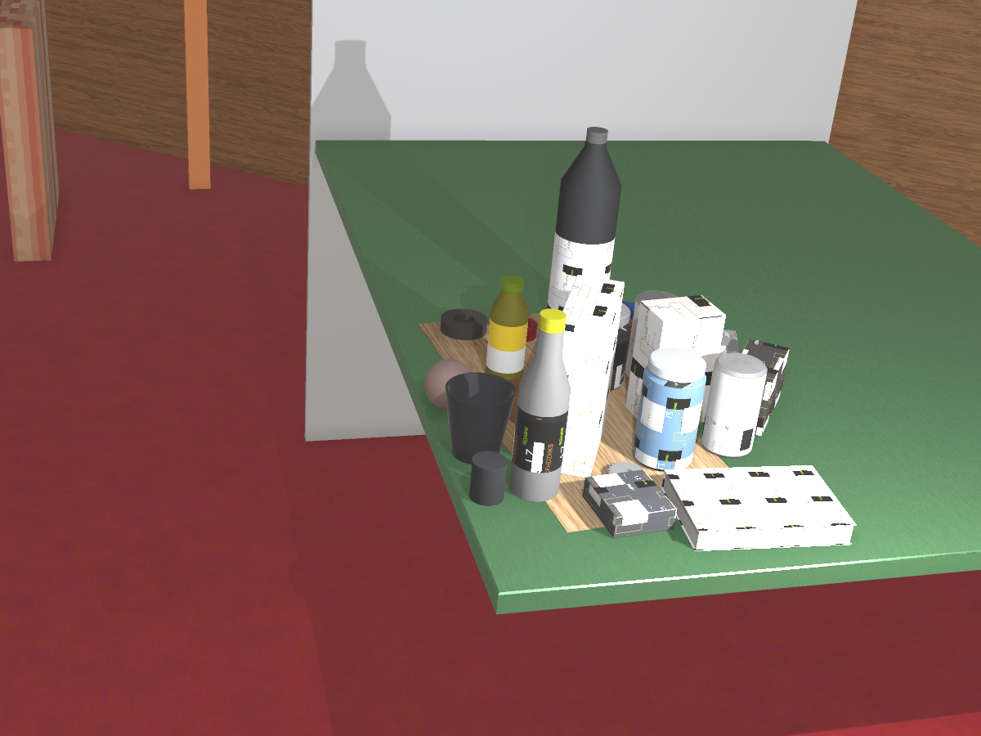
Determine the distance from the book at column 756, row 508 to the cup at column 475, row 419. (Unit: centimetres) No need to be exact. Don't use digits.

Thirty-five centimetres

Determine the distance from the box at column 629, row 503 to the can at column 733, row 405. (Unit: centimetres) No need to be exact. Don't use digits.

Twenty-two centimetres

Determine the distance from the spot at column 591, row 412 to the spot at column 217, row 479. (Unit: centimetres) No need to be exact. Don't use digits.

One hundred forty-nine centimetres

